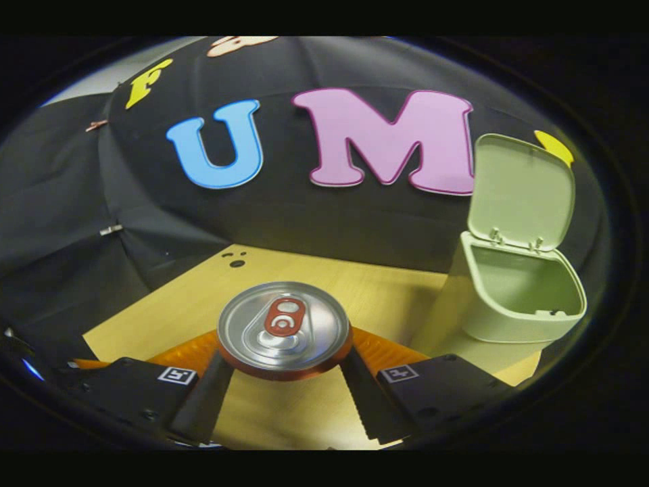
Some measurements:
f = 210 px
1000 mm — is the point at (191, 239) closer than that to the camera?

yes

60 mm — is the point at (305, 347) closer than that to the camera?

no

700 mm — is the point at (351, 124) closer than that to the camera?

yes

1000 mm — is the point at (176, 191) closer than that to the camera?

yes

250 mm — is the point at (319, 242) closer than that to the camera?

no

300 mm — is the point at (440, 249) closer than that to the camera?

no

